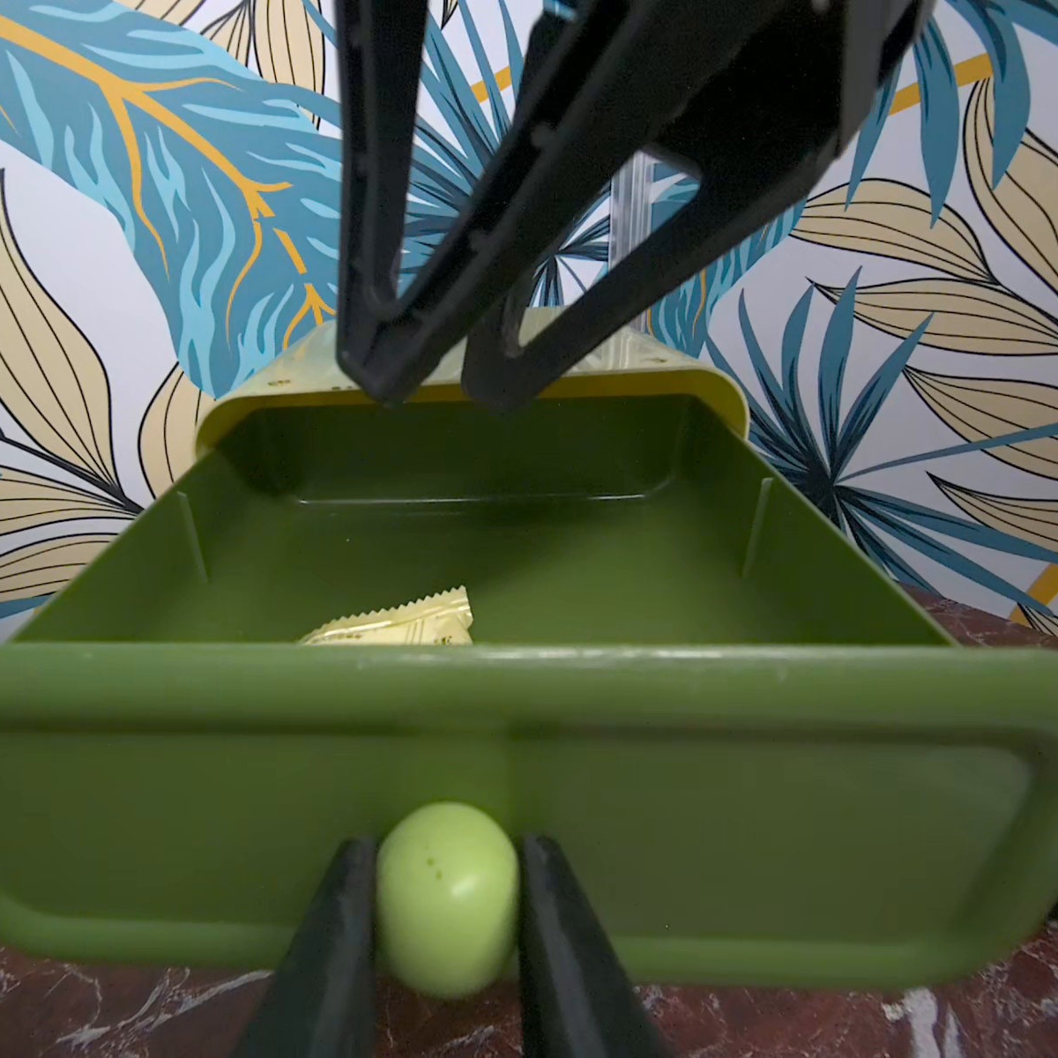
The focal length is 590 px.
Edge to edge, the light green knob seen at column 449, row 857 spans 19 millimeters.
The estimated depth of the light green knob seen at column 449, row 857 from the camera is 82 millimeters.
